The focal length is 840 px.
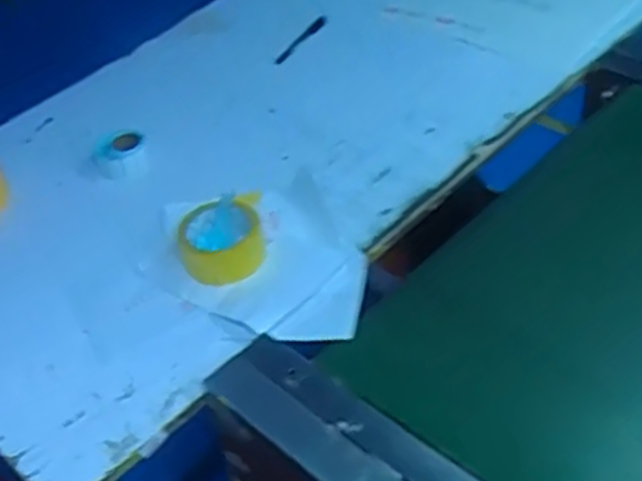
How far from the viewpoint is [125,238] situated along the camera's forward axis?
104.7 centimetres

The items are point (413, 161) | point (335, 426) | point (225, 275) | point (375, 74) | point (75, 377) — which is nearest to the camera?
point (335, 426)

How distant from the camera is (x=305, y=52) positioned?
1.357m

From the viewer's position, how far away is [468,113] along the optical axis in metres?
1.208

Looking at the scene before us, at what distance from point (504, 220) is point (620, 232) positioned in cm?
12.6

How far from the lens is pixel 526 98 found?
1230 millimetres

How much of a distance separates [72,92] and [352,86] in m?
0.447

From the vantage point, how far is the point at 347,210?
41.59 inches

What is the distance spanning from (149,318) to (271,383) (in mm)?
191

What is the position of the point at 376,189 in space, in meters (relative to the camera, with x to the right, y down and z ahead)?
(0.070, -0.065, 1.087)

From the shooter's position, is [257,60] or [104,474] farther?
[257,60]

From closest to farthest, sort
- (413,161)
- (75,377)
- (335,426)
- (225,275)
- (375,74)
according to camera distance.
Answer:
1. (335,426)
2. (75,377)
3. (225,275)
4. (413,161)
5. (375,74)

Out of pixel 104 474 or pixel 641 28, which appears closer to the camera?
pixel 104 474

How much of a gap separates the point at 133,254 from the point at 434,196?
380mm

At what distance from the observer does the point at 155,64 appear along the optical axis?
4.372 ft

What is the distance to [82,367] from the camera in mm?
905

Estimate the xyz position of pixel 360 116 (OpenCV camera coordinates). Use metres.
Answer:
(0.054, -0.173, 1.192)

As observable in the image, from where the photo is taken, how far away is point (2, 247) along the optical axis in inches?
42.04

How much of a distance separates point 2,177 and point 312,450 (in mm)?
579

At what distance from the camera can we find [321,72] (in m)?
1.324

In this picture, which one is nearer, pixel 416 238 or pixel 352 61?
pixel 416 238

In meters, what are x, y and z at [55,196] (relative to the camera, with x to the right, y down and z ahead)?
(-0.357, -0.059, 1.119)

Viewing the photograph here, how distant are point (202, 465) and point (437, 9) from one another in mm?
973
